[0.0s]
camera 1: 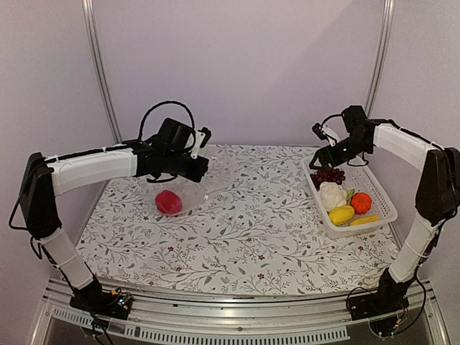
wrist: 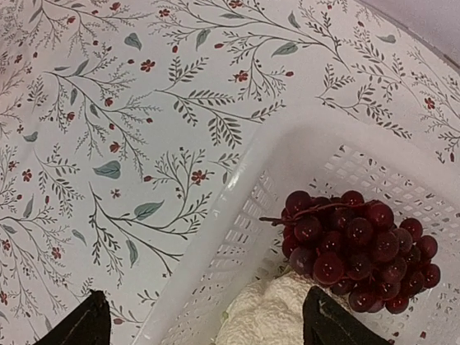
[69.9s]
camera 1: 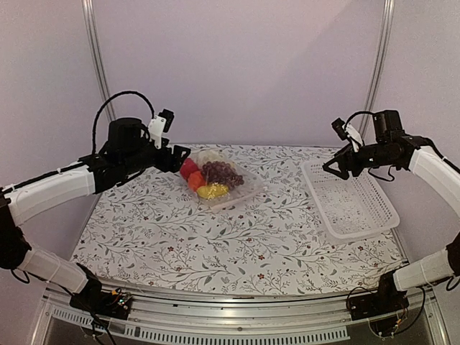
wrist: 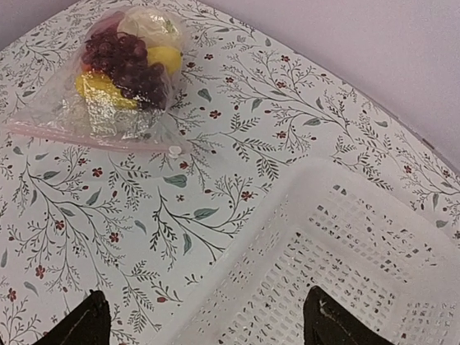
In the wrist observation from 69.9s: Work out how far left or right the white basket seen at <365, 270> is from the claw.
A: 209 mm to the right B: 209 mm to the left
A
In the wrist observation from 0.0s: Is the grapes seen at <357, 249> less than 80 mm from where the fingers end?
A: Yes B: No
B
